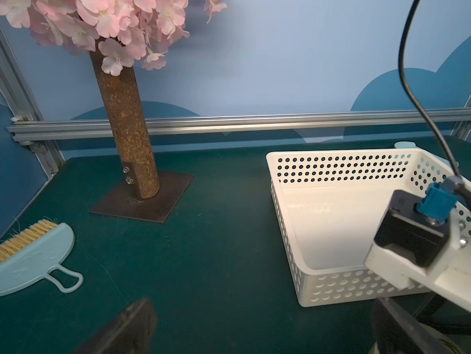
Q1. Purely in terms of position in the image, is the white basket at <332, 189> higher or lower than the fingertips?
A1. Higher

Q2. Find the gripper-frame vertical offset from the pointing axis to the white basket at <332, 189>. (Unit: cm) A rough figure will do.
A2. 15 down

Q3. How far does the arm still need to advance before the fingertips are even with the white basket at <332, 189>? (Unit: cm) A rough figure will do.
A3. 34

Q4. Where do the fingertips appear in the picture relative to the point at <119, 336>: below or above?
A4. Above

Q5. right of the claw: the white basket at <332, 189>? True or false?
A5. True

